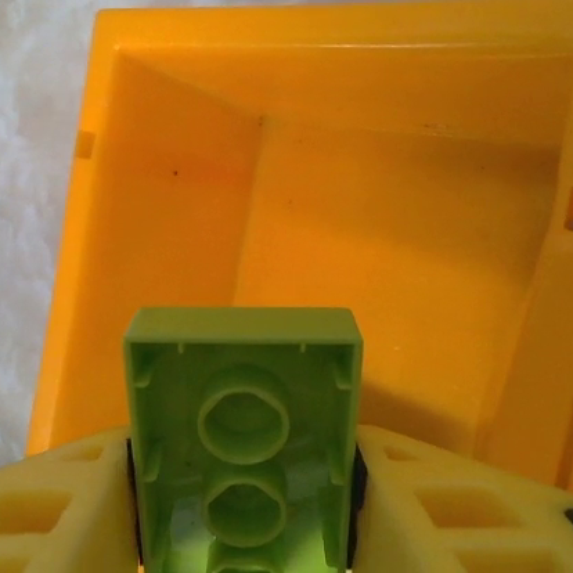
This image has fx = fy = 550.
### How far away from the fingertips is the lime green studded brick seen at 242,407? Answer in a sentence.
From the end effector fingertips to the lime green studded brick seen at 242,407 it is 16 millimeters.

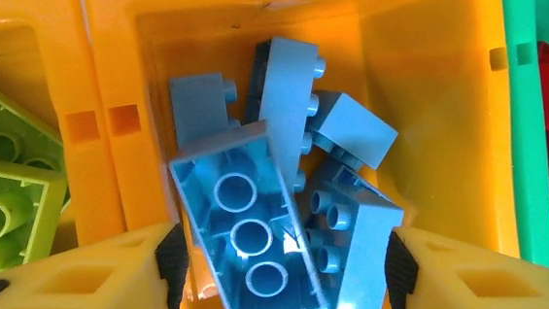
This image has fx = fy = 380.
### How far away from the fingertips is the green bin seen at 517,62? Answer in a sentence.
From the end effector fingertips to the green bin seen at 517,62 it is 92 millimeters.

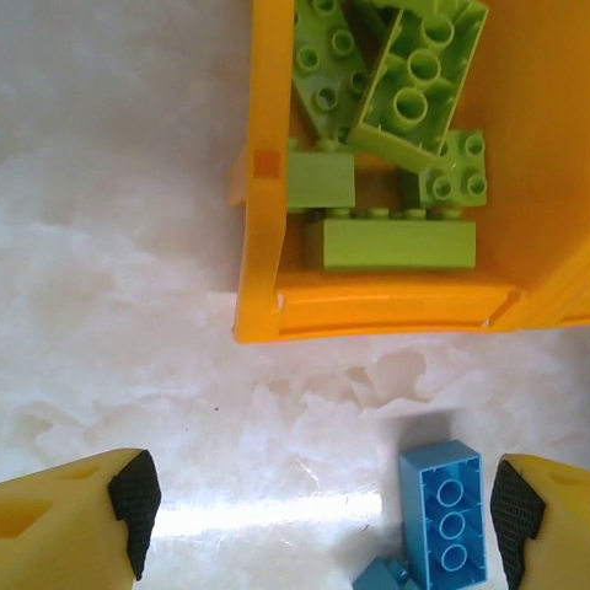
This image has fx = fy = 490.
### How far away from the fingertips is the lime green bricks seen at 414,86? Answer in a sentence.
From the end effector fingertips to the lime green bricks seen at 414,86 it is 143 millimeters.

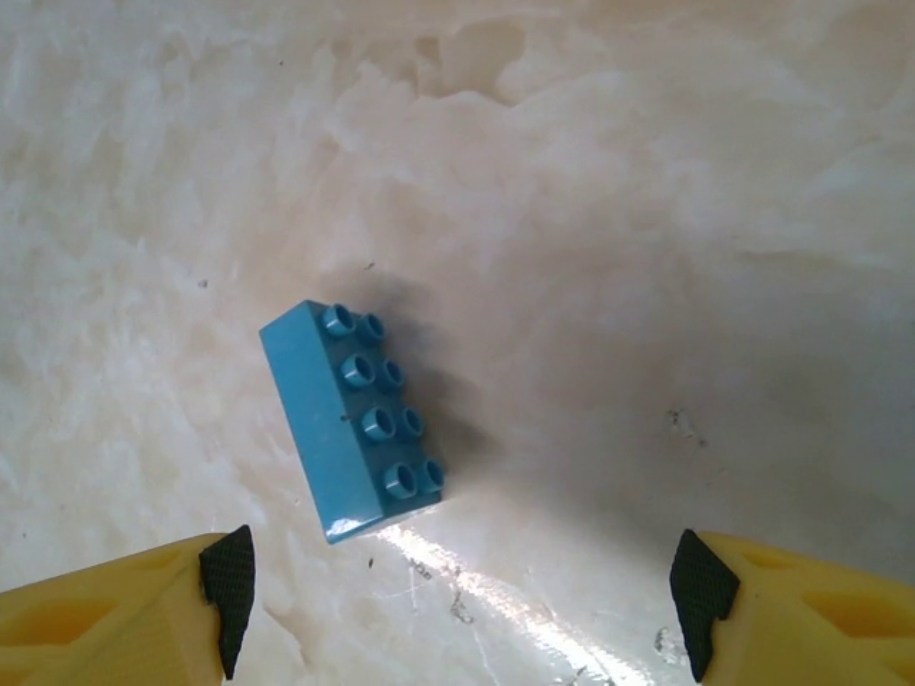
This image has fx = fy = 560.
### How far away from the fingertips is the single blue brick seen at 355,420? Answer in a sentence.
From the end effector fingertips to the single blue brick seen at 355,420 it is 63 millimeters.

